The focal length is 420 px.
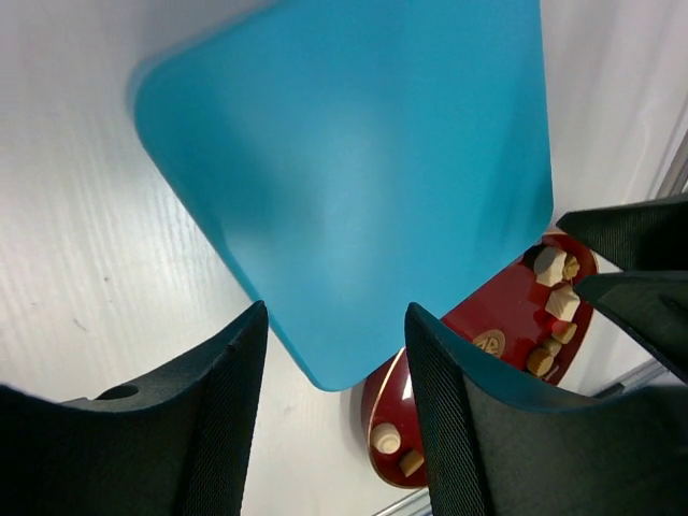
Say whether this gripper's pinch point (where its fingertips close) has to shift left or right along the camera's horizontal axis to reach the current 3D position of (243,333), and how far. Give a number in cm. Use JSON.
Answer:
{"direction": "left", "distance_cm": 2.3}

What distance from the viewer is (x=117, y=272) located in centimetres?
21.6

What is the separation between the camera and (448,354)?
9.6 centimetres

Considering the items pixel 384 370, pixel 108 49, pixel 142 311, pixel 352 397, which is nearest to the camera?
pixel 108 49

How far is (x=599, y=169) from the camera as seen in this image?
40.2cm

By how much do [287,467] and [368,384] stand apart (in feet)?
0.325

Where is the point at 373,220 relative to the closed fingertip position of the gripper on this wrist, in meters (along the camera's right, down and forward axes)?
(0.017, -0.036, 0.046)

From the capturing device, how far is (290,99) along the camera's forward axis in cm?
15.4

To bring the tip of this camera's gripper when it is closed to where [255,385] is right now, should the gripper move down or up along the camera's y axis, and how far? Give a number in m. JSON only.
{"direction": "down", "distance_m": 0.018}

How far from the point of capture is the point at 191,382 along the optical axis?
0.264 ft

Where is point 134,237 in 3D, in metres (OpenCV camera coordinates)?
(-0.107, -0.012, 0.213)

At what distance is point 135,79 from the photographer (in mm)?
184

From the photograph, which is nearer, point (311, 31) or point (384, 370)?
point (311, 31)

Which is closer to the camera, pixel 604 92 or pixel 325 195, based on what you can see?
pixel 325 195

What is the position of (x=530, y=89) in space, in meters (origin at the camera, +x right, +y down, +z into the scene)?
(0.095, -0.088, 0.215)

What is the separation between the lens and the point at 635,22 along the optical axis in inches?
13.25

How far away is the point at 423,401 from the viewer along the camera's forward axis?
0.114 metres

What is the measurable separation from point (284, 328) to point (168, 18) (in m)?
0.145

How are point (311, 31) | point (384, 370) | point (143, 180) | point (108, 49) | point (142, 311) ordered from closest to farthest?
point (311, 31), point (108, 49), point (143, 180), point (142, 311), point (384, 370)

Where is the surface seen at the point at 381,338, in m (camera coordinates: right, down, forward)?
(0.020, 0.042, 0.231)

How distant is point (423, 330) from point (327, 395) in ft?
0.807

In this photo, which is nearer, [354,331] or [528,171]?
[354,331]

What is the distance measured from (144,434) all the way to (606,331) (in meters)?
0.675

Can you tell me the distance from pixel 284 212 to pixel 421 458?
0.365 meters

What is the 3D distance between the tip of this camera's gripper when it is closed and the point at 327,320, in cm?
5.8

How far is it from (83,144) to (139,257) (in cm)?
6.1

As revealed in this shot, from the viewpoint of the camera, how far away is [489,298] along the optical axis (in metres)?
0.393
